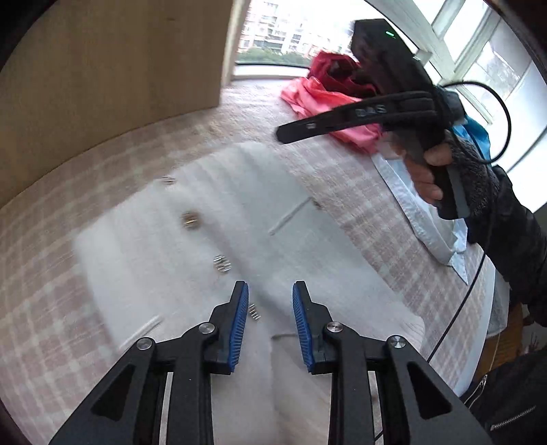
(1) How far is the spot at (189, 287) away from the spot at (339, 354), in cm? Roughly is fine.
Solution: 11 cm.
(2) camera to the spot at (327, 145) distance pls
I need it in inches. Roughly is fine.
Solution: 12 in.
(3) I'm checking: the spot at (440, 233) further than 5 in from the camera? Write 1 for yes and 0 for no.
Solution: 1
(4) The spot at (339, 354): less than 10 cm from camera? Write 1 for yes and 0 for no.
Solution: 1
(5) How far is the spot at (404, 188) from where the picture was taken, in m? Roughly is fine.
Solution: 0.27 m.
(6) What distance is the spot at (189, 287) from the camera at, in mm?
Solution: 135 mm.
